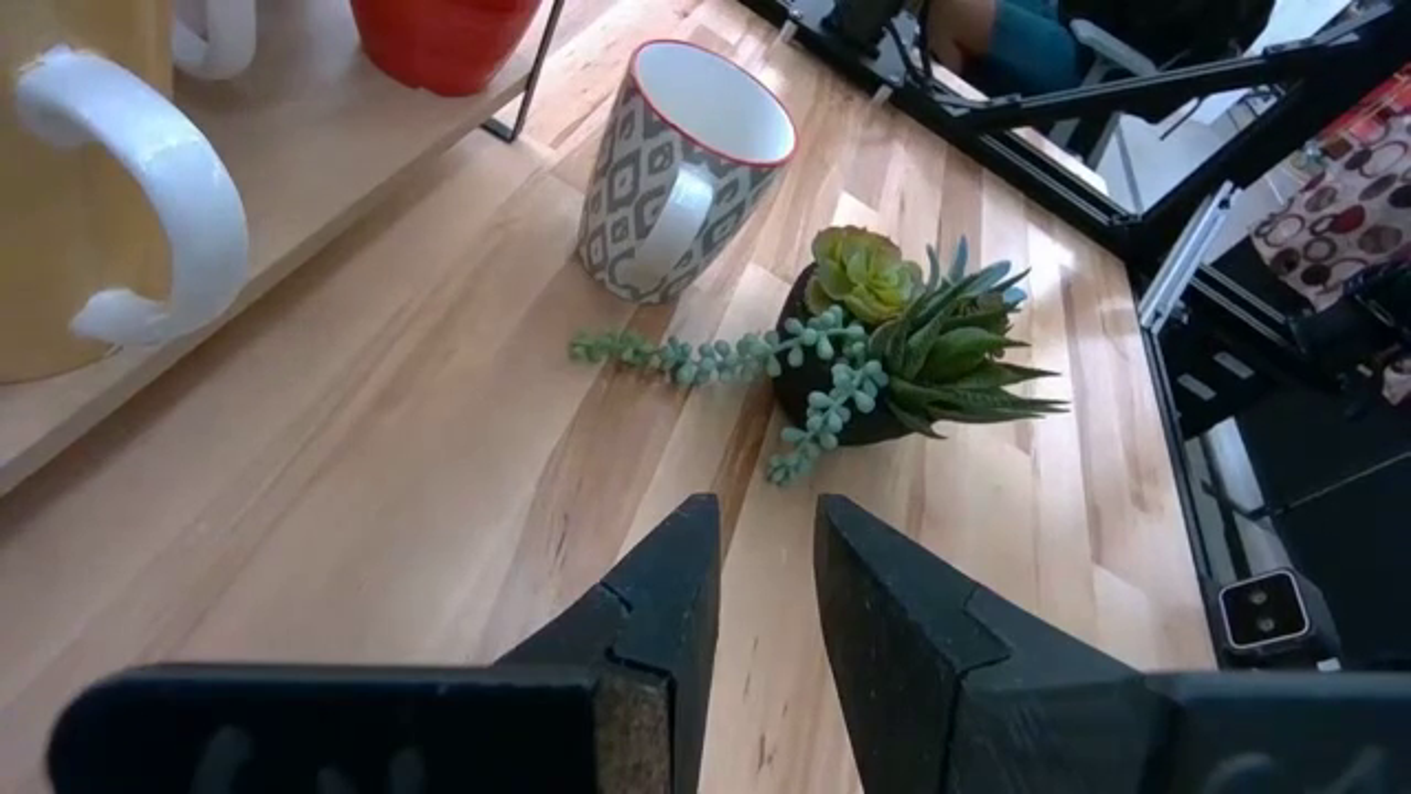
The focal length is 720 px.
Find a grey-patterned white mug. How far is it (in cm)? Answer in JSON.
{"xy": [653, 201], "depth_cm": 30.9}
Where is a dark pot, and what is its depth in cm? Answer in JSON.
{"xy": [869, 428], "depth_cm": 33.7}
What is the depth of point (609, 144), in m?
0.324
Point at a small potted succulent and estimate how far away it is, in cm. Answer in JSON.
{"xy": [878, 353], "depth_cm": 32.2}
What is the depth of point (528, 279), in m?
0.350
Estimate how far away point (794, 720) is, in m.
0.283
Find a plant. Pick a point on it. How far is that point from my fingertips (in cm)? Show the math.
Where the fingertips would meet: pixel (776, 528), depth ~ 11.0 cm
Plant: pixel (865, 279), depth ~ 34.4 cm
Forward = object depth - fingertip depth = 34.4 - 11.0 = 23.4 cm
Right of the fingertips ~ 6.5 cm
Down from the fingertips ~ -7.9 cm
Total distance = sqrt(forward**2 + right**2 + down**2) = sqrt(23.4**2 + 6.5**2 + (-7.9)**2) = 25.5 cm
